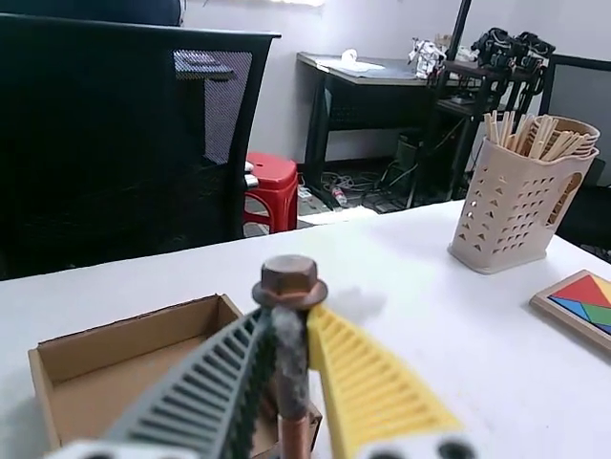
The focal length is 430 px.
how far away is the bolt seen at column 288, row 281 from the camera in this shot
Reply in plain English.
11.9cm from the camera.

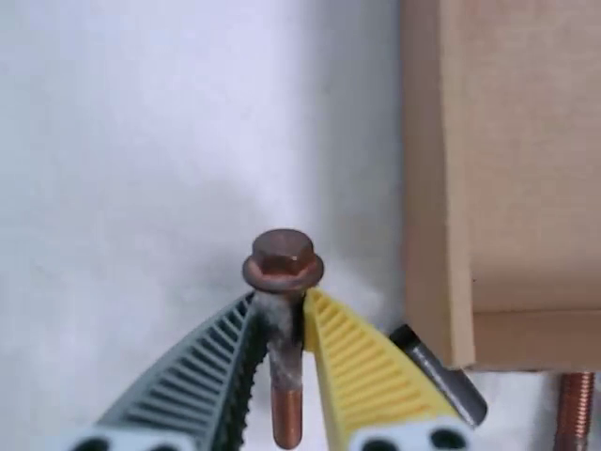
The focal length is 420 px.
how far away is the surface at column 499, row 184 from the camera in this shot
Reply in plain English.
14.8cm from the camera.

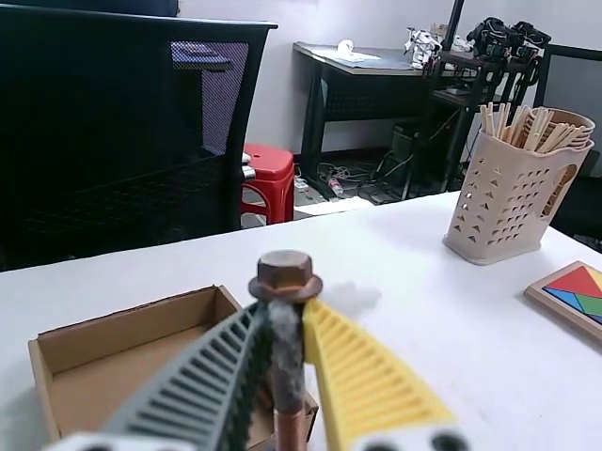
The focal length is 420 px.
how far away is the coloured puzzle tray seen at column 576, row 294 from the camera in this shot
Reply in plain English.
48.6cm from the camera.

